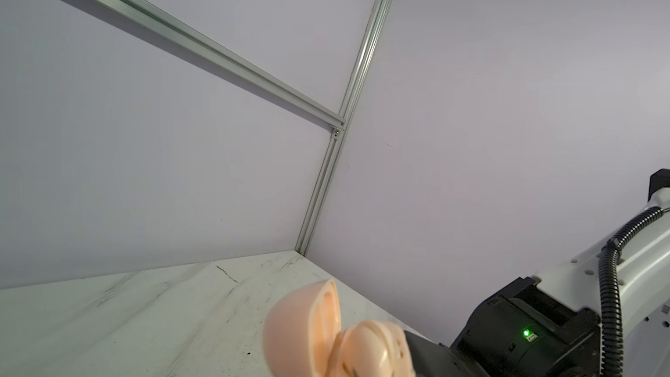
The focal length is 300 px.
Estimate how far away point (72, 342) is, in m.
0.361
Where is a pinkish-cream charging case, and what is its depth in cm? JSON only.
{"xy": [350, 369], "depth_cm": 7.3}
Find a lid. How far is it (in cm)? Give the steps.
Pixel: (303, 318)
Edges: (264, 327), (334, 341)
Size in pixels = √((334 − 264)² + (341 − 327)²) = 71 px
Physical size ≈ 1.9 cm
Depth = focal length × physical size / size in pixels = 300 × 1.9 / 71 = 8.0 cm
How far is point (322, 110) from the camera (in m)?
0.780
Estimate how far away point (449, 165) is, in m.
0.777
